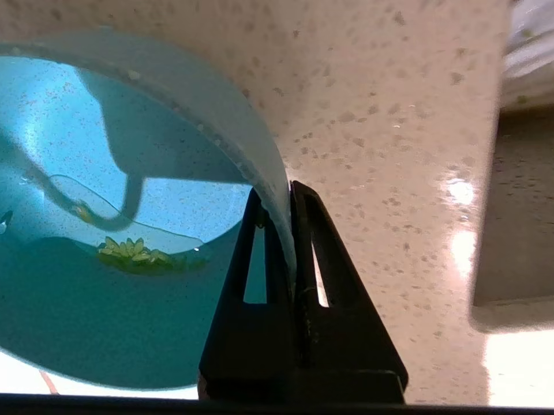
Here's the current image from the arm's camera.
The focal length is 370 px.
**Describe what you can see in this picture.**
Your black gripper is holding the edge of a blue bowl with a little liquid and a green piece inside, above a speckled beige countertop next to what looks like a sink.

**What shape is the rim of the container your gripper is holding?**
The rim is curved and looks round.

**dist pixel <4, 200> to the teal bowl @ <51, 230>? (Unit: cm)**
about 2.5 centimetres

**When you look at this photo, can you tell me which of the two, pixel <132, 217> or pixel <55, 354>, is positioned farther away from the camera that took it?**
pixel <132, 217>

**If I'm looking through this camera, how far away is the teal bowl @ <51, 230>? (Unit: cm)**
about 16.9 centimetres

